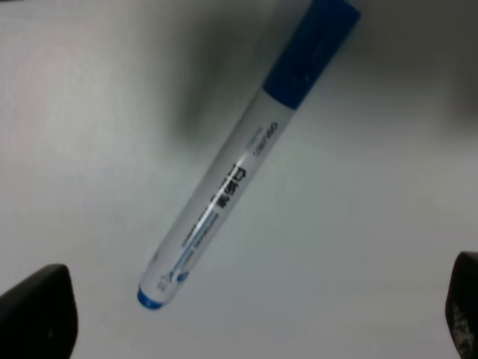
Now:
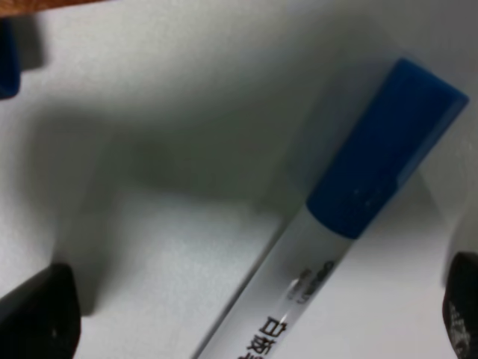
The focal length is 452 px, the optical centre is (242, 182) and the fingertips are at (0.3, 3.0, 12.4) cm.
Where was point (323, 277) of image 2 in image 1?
[270, 134]
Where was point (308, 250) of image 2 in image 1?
[261, 115]
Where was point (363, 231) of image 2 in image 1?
[300, 103]
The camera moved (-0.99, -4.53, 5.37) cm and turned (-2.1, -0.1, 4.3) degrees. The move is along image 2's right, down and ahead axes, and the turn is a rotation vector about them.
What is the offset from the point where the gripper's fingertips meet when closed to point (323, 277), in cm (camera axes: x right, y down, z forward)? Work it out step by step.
Same point in image 1: (270, 134)
Lens distortion: small
With the camera's turn undone = (270, 134) rotated by (2.1, 0.1, -4.3) degrees = (267, 115)
Disparity in y = 115 - 277 = -162 px
Pixels from centre = 115 - 182 = -67 px
Depth = (focal length × move down - pixels from centre × move ahead) / disparity = (452 × (-4.53) - (-67) × 5.37) / (-162) = (-2047.56 - (-359.79)) / (-162) = -1687.77 / (-162) = 10.4 cm
Right of the camera = (x - centre x) × depth / focal length = (323 - 242) × 10.4 / 452 = 1.9 cm
Down from the camera = (y - centre y) × depth / focal length = (277 - 182) × 10.4 / 452 = 2.2 cm
Offset = (right, down, depth) - fingertips = (1.9, 2.2, 10.4) - (0.3, 3.0, 12.4) = (1.6, -0.8, -2.0) cm
Between the fingers? maybe
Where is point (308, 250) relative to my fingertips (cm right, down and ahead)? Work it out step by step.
Same point in image 1: (261, 115)
Lens distortion: small
With the camera's turn undone = (261, 115) rotated by (2.1, 0.1, -4.3) degrees = (256, 97)
Disparity in y = 97 - 250 = -153 px
Pixels from centre = 97 - 182 = -85 px
Depth = (focal length × move down - pixels from centre × move ahead) / disparity = (452 × (-4.53) - (-85) × 5.37) / (-153) = (-2047.56 - (-456.45)) / (-153) = -1591.11 / (-153) = 10.4 cm
Right of the camera = (x - centre x) × depth / focal length = (308 - 242) × 10.4 / 452 = 1.5 cm
Down from the camera = (y - centre y) × depth / focal length = (250 - 182) × 10.4 / 452 = 1.6 cm
Offset = (right, down, depth) - fingertips = (1.5, 1.6, 10.4) - (0.3, 3.0, 12.4) = (1.2, -1.4, -2.0) cm
Between the fingers? no
